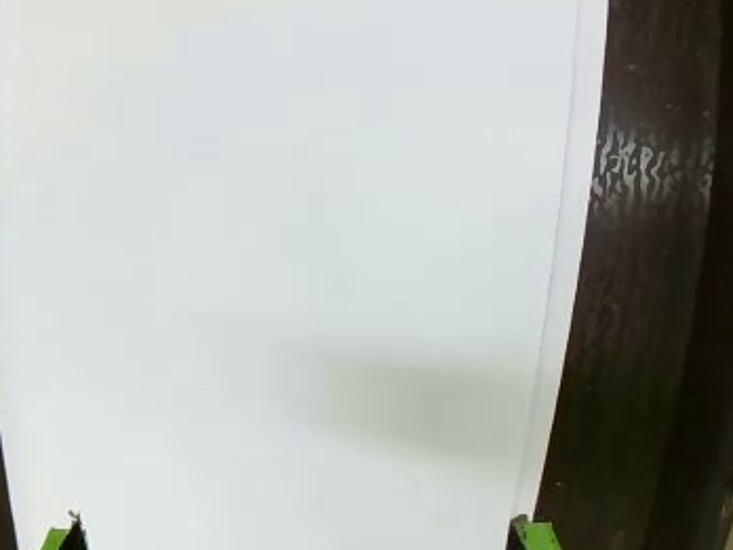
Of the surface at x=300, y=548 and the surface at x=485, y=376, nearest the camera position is the surface at x=485, y=376.
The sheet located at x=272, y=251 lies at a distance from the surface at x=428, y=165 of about 0.05 m.
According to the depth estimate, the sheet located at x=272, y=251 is 0.21 m from the camera.
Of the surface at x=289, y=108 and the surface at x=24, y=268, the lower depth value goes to the surface at x=289, y=108.
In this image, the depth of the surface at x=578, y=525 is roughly 0.19 m.
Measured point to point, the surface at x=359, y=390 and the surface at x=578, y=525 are 0.07 m apart.
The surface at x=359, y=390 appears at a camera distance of 0.21 m.
